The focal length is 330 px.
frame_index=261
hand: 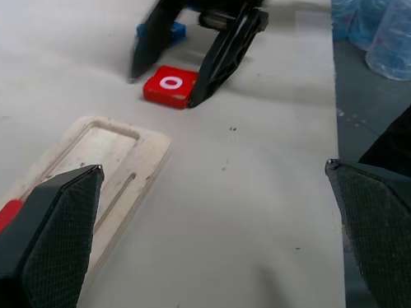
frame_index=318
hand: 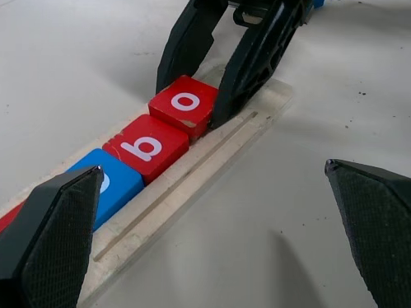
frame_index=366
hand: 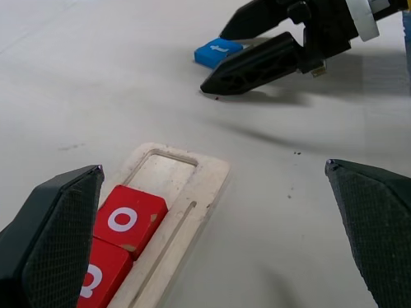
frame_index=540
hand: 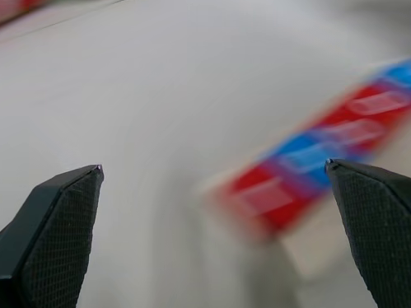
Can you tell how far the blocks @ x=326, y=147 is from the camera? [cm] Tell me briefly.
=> Looks like 16.5 cm.
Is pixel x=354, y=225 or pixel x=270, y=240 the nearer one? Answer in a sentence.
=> The closer one is pixel x=354, y=225.
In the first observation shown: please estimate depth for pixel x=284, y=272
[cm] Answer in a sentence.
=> I'd say 14.0 cm.
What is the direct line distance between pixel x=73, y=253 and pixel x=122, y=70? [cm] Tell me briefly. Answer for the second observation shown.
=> Best guess: 16.5 cm.
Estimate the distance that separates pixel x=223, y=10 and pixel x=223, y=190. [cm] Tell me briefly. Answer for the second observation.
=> About 11.6 cm.
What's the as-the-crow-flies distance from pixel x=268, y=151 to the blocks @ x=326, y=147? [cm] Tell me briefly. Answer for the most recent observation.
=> Around 2.9 cm.
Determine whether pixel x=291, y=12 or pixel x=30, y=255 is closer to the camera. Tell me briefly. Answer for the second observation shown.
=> Should be pixel x=30, y=255.
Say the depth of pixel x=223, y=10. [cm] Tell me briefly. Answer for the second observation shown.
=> 20.0 cm.
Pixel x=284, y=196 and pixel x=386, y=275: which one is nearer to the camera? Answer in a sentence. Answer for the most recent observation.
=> The nearer one is pixel x=386, y=275.
